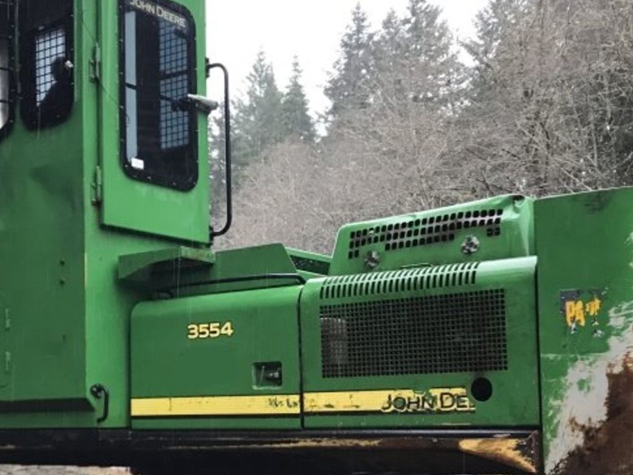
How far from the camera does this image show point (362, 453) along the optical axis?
12.2 ft

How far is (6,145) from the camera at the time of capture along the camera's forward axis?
4614mm

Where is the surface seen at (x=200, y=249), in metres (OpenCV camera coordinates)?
(-0.51, 0.05, 4.55)

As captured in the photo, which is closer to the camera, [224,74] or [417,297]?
[417,297]

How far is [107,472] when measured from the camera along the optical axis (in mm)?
16910

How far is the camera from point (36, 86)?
4553 mm

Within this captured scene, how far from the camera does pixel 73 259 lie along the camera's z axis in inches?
169

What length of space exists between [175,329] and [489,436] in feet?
4.74

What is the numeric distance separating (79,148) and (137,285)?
2.10ft

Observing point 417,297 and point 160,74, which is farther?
point 160,74

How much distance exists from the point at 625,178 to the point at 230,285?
14022 mm

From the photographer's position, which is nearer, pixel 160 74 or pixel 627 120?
pixel 160 74

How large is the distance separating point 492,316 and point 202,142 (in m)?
1.94

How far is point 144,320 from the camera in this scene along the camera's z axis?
439cm

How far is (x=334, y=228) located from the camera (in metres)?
21.9

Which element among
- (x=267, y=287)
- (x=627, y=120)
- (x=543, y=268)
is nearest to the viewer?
(x=543, y=268)

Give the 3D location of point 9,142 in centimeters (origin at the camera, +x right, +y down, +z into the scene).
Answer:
(-138, -43, 461)

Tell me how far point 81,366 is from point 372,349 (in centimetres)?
127

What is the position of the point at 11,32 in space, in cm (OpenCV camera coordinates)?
(-138, -93, 467)

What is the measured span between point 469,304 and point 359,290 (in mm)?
445

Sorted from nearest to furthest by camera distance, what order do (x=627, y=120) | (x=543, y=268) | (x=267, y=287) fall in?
(x=543, y=268)
(x=267, y=287)
(x=627, y=120)

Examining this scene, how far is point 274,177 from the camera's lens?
34.4m

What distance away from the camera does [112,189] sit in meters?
4.39
